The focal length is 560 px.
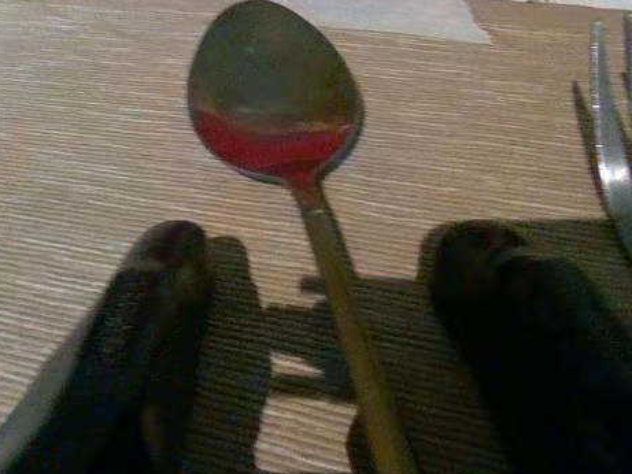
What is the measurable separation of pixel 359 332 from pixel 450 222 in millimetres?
31

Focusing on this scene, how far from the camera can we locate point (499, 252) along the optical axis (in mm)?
92

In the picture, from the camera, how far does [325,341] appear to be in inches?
3.98

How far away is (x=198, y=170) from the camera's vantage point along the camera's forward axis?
0.128m

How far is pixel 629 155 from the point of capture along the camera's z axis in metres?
0.120

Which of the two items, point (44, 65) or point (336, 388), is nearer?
point (336, 388)

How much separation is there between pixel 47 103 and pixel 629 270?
14.5cm

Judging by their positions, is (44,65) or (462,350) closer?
(462,350)

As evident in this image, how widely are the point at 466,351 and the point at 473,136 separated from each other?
54mm

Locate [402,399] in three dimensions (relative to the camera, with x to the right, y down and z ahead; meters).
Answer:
(0.014, 0.027, 0.094)

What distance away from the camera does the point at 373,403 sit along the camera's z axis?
9.2 cm

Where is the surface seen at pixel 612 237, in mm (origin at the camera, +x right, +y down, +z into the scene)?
(56, 0, 110)

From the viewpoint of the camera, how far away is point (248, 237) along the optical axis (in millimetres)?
115

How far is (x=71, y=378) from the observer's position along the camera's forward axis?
0.064 metres

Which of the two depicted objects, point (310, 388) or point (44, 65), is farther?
point (44, 65)

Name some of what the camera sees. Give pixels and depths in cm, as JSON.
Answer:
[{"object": "spoon", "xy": [280, 110], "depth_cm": 12.9}, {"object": "tan placemat", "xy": [6, 152], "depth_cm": 13.7}]

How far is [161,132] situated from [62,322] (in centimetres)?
5.4

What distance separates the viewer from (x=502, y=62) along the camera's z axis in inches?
5.60
